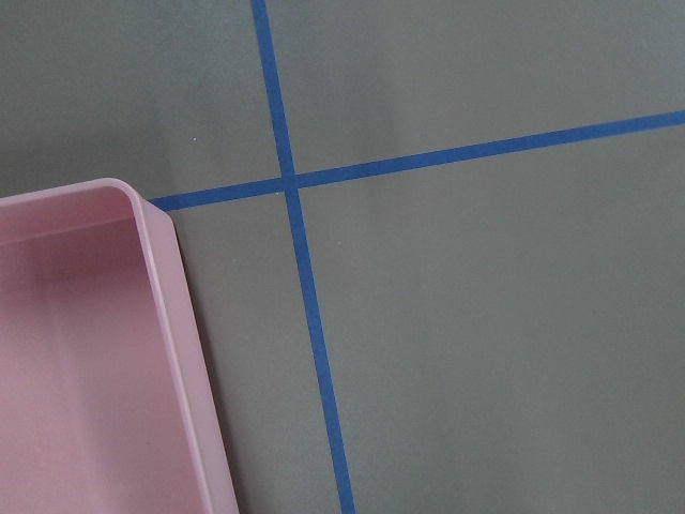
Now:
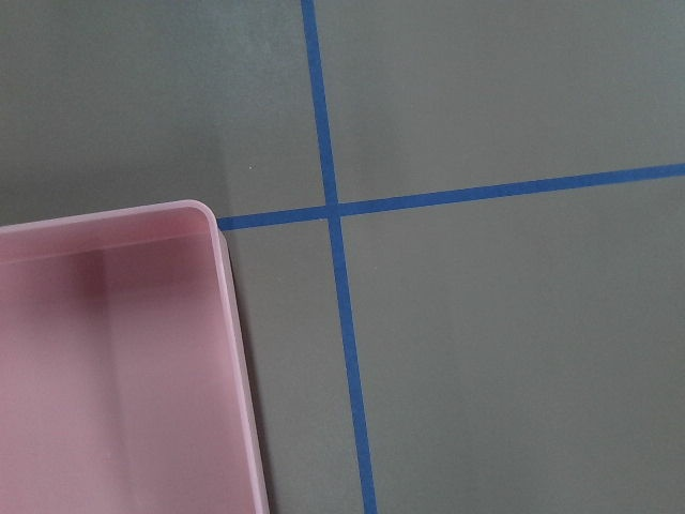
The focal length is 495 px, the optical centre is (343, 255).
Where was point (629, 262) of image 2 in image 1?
[617, 224]
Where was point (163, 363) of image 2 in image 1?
[112, 358]
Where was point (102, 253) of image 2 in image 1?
[35, 241]
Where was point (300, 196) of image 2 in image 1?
[252, 168]
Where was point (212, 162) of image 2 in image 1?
[151, 134]
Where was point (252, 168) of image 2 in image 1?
[196, 139]
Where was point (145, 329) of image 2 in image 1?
[89, 322]
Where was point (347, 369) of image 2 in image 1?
[314, 355]
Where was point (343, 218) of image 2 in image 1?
[301, 191]
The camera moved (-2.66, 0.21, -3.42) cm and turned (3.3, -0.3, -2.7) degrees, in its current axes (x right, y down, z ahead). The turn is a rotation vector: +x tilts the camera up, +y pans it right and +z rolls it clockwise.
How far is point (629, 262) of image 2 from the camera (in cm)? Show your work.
Same point in image 1: (617, 224)
Lens distortion: small
Corrected for the turn = (617, 224) rotated by (-3.3, 0.3, 2.7) degrees = (621, 266)
Parallax in x = 621 − 629 = -8 px, too small to triangulate
Depth by eye ≈ 41.4 cm
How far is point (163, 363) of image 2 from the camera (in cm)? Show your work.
Same point in image 1: (112, 358)
Lens distortion: small
Corrected for the turn = (112, 358) rotated by (-3.3, 0.3, 2.7) degrees = (107, 377)
Parallax in x = 107 − 163 = -56 px
Pixels from centre = 107 − 343 = -236 px
Depth = (focal length × move right − pixels from centre × move ahead) / parallax = (495 × (-2.66) − (-236) × (-3.42)) / (-56) = (-1316.7 − 807.12) / (-56) = -2123.82 / (-56) = 37.9 cm
